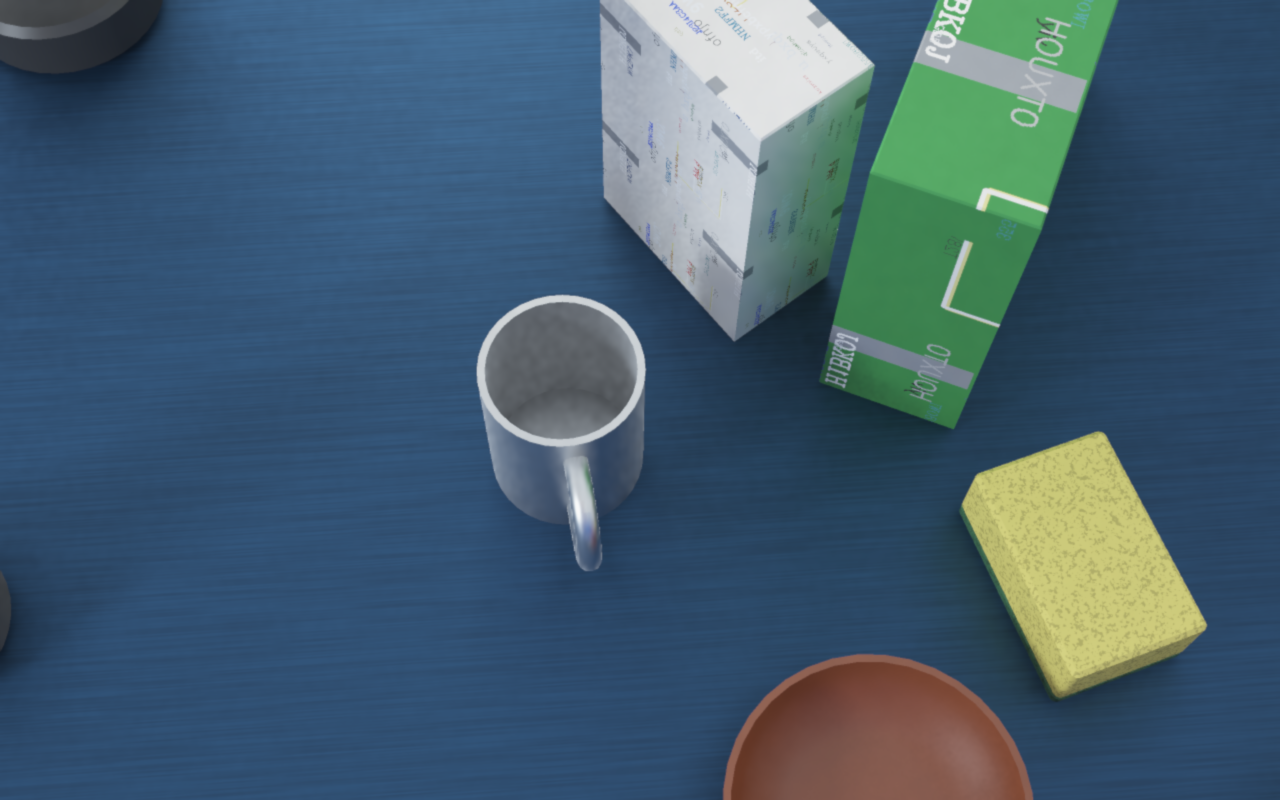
Is the mug @ (564, 395) further back in the scene than the box @ (960, 197)? (Y/N) Y
Quick check: how far is the mug @ (564, 395) from the sponge @ (1079, 566)? No need to be exact. Reply in plain English. Best guess: 23 cm.
Tell me how far it is between the box @ (960, 197) and the spot at (813, 209). No need to be exact. Reply in plain English. Just about 12 cm.
